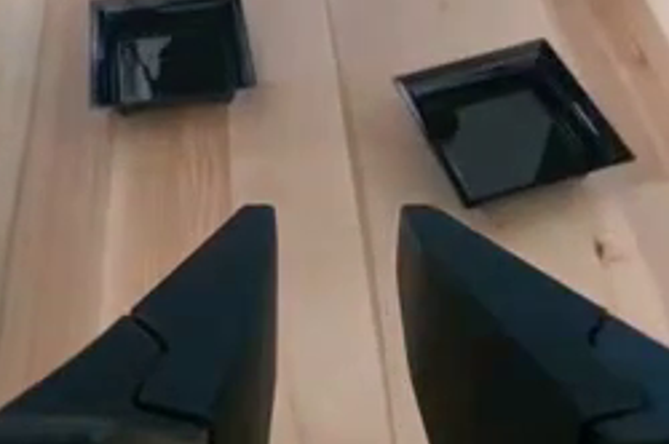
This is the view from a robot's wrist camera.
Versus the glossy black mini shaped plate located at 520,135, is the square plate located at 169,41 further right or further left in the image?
left

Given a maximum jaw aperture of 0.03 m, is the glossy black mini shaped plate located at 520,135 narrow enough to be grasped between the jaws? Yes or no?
no

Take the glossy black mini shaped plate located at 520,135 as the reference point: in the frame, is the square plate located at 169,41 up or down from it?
up

